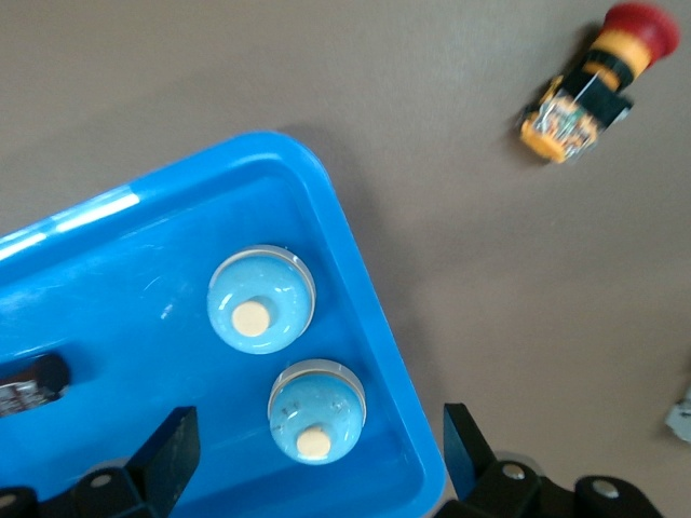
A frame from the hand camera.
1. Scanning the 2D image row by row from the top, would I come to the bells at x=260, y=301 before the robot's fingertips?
yes
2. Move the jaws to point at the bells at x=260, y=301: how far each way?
36 millimetres to the left; 30 millimetres up
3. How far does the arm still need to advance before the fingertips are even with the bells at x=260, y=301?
~68 millimetres
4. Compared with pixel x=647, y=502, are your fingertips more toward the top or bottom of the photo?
top
